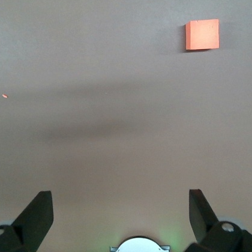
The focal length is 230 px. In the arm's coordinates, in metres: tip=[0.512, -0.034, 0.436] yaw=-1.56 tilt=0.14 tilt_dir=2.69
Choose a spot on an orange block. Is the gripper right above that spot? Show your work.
Orange block: at (202, 35)
Spot straight below the gripper: (141, 90)
Error right in the picture ~ 0.133 m
Error up in the picture ~ 0.130 m
Picture right, in the arm's axes = (cos(yaw), sin(yaw)) = (cos(-1.56), sin(-1.56)) = (0.011, -1.000)
Picture up, in the arm's axes = (-sin(yaw), cos(yaw)) = (1.000, 0.011)
Move = error right * picture right + error up * picture up = 0.133 * (0.011, -1.000) + 0.130 * (1.000, 0.011) = (0.131, -0.132) m
Target = tip + move = (0.512, -0.034) + (0.131, -0.132) = (0.643, -0.166) m
Distance to move = sqrt(0.131**2 + (-0.132)**2) = 0.186 m
Lined up (within 0.02 m)? 0.186 >= 0.02, so no
